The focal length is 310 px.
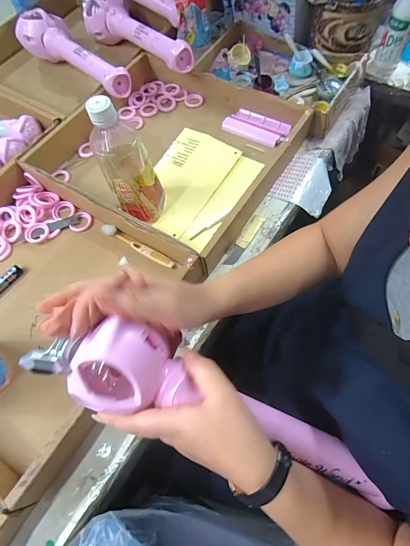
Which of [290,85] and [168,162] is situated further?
[290,85]

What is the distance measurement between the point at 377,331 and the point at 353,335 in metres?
0.046

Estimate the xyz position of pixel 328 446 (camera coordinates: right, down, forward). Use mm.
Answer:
(121, 171, 284)

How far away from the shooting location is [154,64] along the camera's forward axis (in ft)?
2.251

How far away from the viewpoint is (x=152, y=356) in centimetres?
26.1

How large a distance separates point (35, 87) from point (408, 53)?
0.803 metres

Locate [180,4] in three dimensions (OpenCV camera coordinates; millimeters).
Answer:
(-40, -487, 608)

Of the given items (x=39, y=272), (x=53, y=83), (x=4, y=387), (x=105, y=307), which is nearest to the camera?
(x=105, y=307)

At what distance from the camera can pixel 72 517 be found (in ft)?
1.131

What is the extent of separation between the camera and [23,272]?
504mm

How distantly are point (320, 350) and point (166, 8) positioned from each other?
0.752 m

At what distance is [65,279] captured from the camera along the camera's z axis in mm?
497

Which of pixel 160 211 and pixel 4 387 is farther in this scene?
pixel 160 211

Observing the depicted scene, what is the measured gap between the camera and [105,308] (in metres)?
0.247

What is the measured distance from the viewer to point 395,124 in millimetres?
863

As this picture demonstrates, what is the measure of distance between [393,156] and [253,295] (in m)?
0.811

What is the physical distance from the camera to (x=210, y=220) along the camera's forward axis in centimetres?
51.1

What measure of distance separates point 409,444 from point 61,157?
660 mm

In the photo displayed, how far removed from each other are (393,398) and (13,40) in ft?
3.144

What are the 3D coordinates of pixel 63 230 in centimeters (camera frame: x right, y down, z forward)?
(-22.7, -6.3, 53.0)

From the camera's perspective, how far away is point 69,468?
0.374m

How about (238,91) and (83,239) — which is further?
(238,91)

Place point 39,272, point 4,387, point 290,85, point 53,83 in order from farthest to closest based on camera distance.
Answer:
point 53,83 > point 290,85 > point 39,272 > point 4,387
